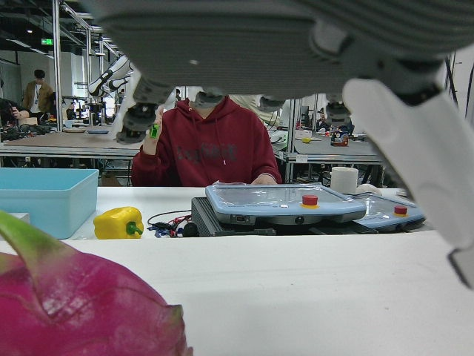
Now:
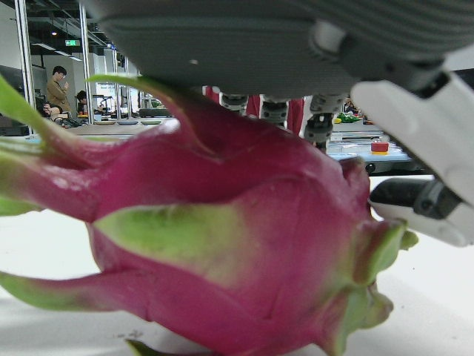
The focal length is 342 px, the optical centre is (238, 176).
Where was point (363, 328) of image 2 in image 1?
out of view
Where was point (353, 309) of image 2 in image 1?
out of view
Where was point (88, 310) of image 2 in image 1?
out of view
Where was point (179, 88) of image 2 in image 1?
out of view
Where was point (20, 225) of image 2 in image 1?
out of view
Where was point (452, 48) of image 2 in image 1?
on the gripper
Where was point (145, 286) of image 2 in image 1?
out of view
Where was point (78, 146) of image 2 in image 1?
out of view
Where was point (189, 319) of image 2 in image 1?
out of view
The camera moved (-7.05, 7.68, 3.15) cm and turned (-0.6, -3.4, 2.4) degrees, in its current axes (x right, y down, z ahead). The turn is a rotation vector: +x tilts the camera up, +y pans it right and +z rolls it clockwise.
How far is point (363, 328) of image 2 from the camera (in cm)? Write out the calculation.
In image 1: out of view, so can't triangulate
Estimated depth ≈ 12.1 cm
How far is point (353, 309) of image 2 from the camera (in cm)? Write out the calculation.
In image 1: out of view, so can't triangulate
Estimated depth ≈ 10.7 cm
